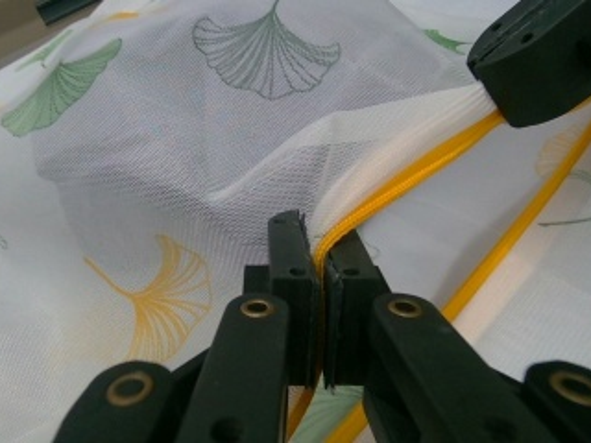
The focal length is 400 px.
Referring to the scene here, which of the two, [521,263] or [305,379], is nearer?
[305,379]

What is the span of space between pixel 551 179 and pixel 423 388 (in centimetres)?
16.6

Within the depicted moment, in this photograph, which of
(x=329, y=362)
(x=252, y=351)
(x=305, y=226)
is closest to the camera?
(x=252, y=351)

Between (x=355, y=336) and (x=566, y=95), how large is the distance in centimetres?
7.5

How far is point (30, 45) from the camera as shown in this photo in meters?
1.172

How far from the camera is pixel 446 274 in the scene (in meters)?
0.159

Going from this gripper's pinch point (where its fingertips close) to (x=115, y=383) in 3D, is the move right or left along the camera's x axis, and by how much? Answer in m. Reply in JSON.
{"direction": "left", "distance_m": 0.026}

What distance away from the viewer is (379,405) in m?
0.072

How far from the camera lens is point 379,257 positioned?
167 millimetres

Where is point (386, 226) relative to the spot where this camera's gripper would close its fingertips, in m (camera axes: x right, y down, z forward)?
(0.038, -0.005, 0.063)

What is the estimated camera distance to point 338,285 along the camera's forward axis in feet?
0.258

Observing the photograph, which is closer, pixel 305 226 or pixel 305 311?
pixel 305 311

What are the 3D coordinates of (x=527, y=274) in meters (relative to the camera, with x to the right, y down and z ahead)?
(0.086, 0.020, 0.155)

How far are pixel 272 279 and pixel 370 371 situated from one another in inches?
0.99

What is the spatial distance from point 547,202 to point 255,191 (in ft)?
0.422

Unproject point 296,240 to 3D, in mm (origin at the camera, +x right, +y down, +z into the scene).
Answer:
(0, 5, 94)

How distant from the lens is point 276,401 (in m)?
0.052

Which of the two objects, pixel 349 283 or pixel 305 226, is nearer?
pixel 349 283

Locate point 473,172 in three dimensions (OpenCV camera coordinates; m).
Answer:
(0.082, -0.023, 0.193)

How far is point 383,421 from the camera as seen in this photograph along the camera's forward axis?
0.069 meters

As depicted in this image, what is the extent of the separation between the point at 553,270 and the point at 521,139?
77mm

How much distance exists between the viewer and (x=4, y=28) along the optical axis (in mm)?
1099

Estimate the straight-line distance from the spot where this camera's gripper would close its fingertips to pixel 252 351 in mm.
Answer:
55

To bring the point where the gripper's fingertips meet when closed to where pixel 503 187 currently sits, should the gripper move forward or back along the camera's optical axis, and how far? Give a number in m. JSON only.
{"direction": "forward", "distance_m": 0.071}

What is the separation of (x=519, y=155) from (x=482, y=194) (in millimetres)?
32

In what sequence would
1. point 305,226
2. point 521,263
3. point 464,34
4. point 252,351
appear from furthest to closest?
point 464,34, point 521,263, point 305,226, point 252,351

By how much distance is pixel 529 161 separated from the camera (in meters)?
0.193
